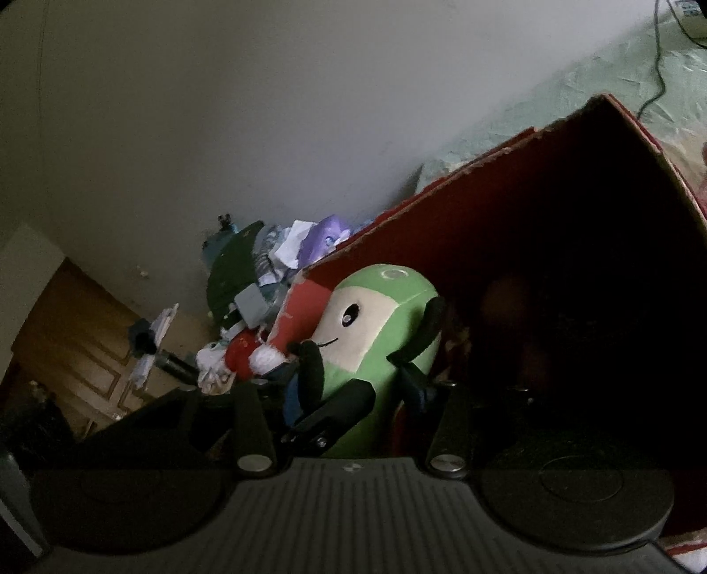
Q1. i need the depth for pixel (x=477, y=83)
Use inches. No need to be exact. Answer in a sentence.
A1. That's 18 inches.

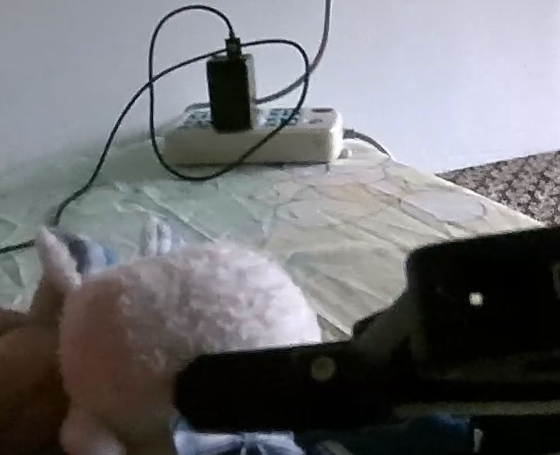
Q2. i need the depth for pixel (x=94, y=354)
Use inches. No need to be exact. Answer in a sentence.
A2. That's 5 inches.

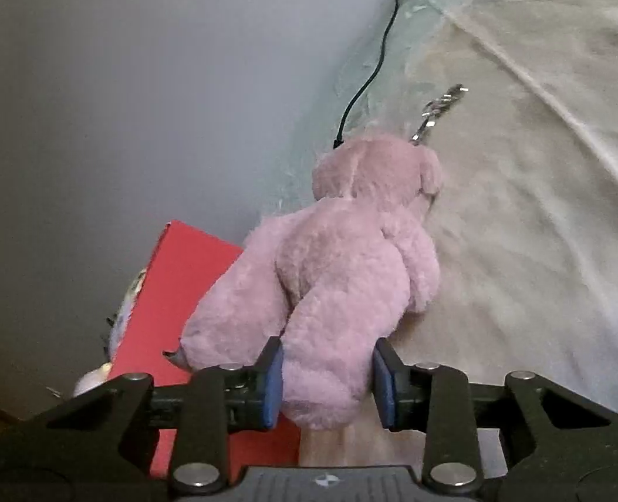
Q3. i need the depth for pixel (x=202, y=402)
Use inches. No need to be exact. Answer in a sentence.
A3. That's 3 inches.

